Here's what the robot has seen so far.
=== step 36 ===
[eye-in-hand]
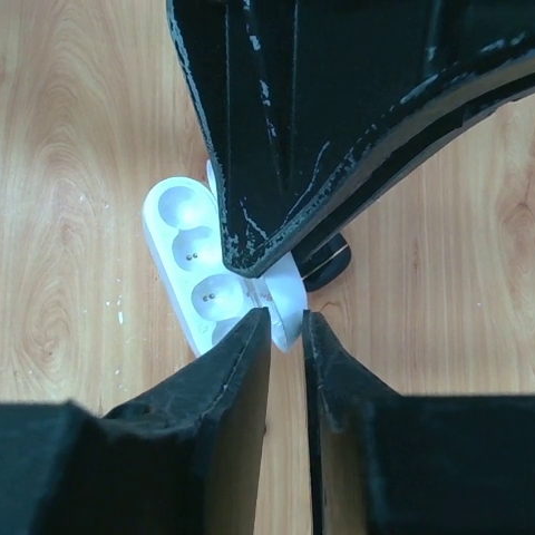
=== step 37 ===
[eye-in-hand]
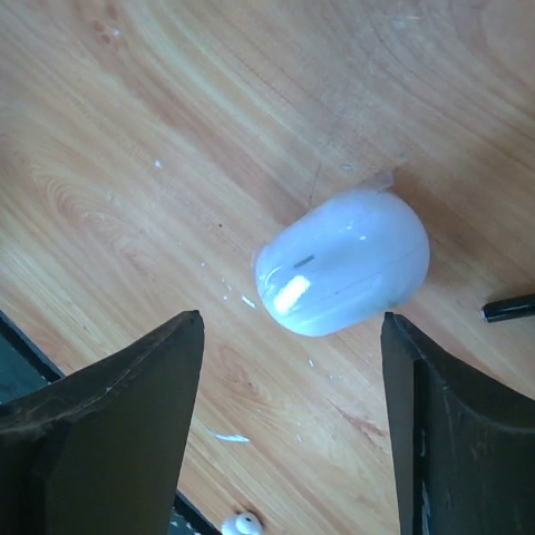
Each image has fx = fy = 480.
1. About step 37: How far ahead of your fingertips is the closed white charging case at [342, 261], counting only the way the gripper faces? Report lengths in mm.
11
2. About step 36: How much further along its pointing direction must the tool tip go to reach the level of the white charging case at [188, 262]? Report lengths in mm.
14
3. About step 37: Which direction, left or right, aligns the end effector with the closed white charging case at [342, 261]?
right
